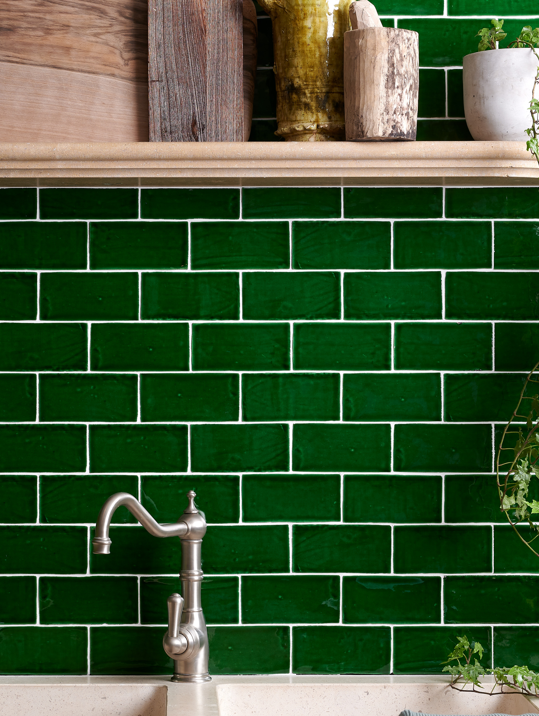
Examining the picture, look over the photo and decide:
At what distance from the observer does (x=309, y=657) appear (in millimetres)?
1777

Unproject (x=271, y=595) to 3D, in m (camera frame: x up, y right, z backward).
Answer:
(-0.40, 0.00, -1.77)

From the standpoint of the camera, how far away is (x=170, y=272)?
1.76 metres

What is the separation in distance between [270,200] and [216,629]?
0.74 m

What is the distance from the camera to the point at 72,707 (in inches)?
67.0

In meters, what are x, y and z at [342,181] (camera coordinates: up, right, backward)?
(0.30, 0.12, -1.73)

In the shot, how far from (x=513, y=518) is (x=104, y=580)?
0.71 metres

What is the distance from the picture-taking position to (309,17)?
5.31ft

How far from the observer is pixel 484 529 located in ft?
5.86

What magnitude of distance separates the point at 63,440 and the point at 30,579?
243 millimetres

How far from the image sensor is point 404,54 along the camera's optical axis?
155 centimetres

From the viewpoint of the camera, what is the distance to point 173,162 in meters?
1.58

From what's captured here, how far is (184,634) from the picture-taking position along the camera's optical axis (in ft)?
5.51

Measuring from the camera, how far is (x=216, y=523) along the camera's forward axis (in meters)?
1.77

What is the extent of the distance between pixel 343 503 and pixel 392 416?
0.57 feet

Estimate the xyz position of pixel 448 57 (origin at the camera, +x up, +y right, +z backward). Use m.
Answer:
(0.52, 0.31, -1.75)

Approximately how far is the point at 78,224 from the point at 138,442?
39cm

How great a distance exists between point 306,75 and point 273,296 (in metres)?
0.38
